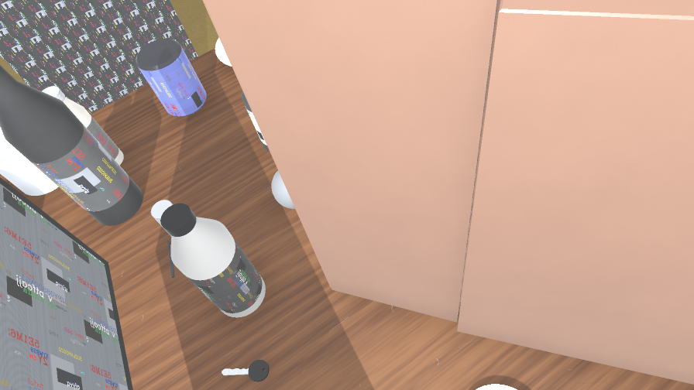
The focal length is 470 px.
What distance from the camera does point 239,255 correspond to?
51.8 cm

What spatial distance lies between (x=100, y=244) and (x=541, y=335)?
59.2 centimetres

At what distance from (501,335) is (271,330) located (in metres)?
0.26

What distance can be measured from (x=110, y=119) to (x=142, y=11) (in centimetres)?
108.0

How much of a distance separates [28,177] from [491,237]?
27.62 inches

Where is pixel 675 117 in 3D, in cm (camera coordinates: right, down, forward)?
(14.9, -3.5, 21.4)

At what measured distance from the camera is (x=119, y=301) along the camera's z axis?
621mm

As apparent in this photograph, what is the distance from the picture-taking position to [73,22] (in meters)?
1.60

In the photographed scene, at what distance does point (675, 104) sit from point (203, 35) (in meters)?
2.30

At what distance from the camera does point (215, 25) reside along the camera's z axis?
271 millimetres

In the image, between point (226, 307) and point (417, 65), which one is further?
point (226, 307)

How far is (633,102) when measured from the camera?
21.4 centimetres

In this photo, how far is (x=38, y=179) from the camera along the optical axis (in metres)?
0.73

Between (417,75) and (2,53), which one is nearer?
(417,75)

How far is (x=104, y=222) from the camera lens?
0.69 metres

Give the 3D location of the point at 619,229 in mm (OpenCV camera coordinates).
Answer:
(170, 22, 294)

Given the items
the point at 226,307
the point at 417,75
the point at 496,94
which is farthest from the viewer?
the point at 226,307

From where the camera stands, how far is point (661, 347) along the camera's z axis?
1.370 ft

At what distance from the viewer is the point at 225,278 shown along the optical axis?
0.50m

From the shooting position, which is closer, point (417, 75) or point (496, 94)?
point (496, 94)

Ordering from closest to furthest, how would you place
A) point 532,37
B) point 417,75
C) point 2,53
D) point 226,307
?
point 532,37 → point 417,75 → point 226,307 → point 2,53

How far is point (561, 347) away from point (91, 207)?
617 millimetres

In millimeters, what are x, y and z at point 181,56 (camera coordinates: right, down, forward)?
(-259, -217, 736)
